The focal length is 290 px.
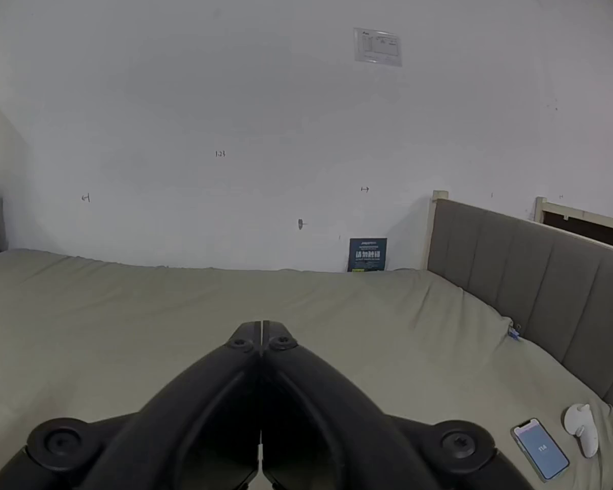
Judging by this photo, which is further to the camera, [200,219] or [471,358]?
[200,219]

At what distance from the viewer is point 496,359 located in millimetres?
576

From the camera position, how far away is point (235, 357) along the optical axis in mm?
88

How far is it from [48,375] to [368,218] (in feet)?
4.01

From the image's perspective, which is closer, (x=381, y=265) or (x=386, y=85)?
(x=386, y=85)

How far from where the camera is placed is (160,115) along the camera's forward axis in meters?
0.99

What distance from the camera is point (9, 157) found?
892mm

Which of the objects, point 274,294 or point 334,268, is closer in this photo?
point 274,294

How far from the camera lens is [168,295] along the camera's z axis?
33.03 inches

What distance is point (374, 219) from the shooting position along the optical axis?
49.19 inches

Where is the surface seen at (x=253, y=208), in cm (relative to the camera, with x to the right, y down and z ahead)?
(-21.7, -14.9, 116.0)

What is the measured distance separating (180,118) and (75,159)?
1.831ft

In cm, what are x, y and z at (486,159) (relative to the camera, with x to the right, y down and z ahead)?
(92.5, -39.3, 125.3)

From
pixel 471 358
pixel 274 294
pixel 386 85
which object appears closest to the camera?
pixel 471 358

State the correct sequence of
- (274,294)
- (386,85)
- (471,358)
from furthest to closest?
(386,85) → (274,294) → (471,358)

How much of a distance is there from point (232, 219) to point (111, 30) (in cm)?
105.7

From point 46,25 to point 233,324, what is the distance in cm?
169.4

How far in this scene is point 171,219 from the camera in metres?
1.12

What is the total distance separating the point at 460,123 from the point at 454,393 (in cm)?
117.7

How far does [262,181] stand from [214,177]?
197mm

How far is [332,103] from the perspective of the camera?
1.09 meters

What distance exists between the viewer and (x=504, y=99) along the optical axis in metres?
1.18

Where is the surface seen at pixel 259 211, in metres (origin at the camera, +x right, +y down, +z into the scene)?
(-0.192, -0.137, 1.168)
